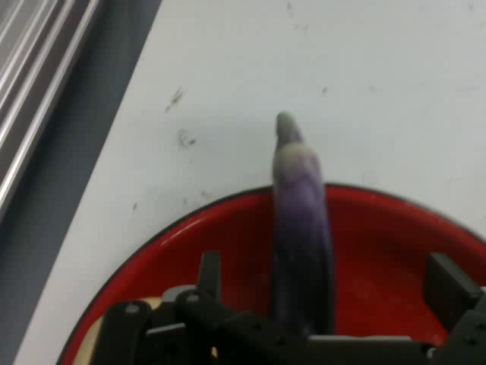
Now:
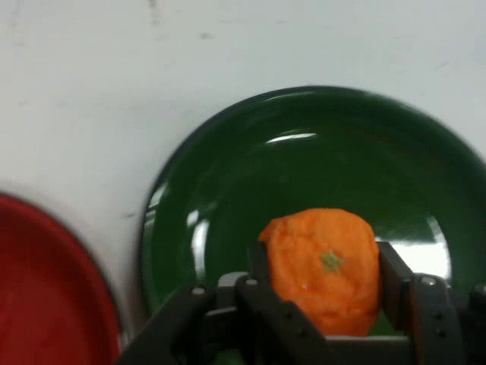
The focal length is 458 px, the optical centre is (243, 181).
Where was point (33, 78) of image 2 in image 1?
[326, 65]
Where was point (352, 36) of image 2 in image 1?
out of view
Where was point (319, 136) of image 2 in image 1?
out of view
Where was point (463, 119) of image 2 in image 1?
out of view
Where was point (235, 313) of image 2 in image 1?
moved
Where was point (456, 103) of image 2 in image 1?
out of view
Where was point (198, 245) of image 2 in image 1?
out of view
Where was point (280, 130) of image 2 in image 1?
out of view
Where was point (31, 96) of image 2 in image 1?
[329, 85]
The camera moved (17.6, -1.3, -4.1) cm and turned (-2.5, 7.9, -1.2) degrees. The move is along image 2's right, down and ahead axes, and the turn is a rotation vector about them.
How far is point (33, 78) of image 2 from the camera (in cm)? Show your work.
Match in image 1: (326, 65)
Lens distortion: small
With the camera's turn undone = (326, 65) rotated by (2.5, -7.9, 1.2) degrees = (265, 47)
Parallax in x = 265 − 33 = 232 px
Pixels from centre = 265 − 243 = 22 px
Depth = (focal length × move right − pixels from centre × move ahead) ÷ parallax = (458 × 17.6 − 22 × (-4.1)) ÷ 232 = (8060.8 − (-90.2)) ÷ 232 = 8151 ÷ 232 = 35.1 cm
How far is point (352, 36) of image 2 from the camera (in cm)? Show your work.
Match in image 1: out of view, so can't triangulate
Estimated depth ≈ 36.1 cm
